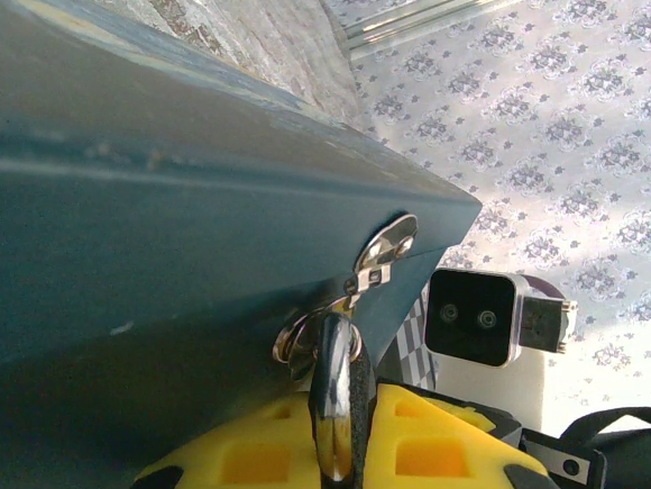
The actual distance between the metal hasp near (384, 246) and the spot at pixel (63, 472) is close to seven centimetres.
The metal hasp near (384, 246) has a depth from the camera of nine centimetres.
The distance from the spot at pixel (228, 299) to the spot at pixel (239, 68) is thirty-three centimetres.
The distance between the lens and the spot at pixel (239, 68) is thirty-six centimetres.
The depth of the spot at pixel (228, 299) is six centimetres.
